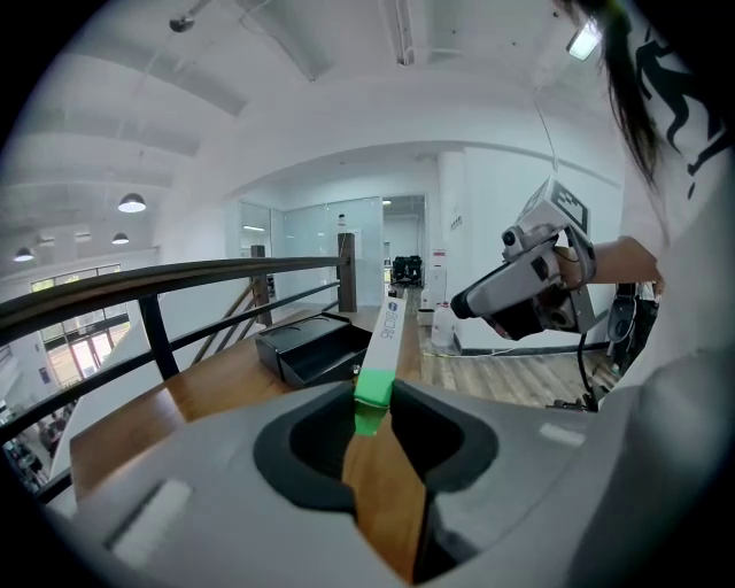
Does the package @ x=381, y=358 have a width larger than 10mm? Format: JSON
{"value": true}

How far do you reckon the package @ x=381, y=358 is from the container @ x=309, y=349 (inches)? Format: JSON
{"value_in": 13.2}

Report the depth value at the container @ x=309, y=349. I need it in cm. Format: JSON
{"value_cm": 39.4}

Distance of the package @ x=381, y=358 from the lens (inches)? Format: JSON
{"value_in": 4.3}

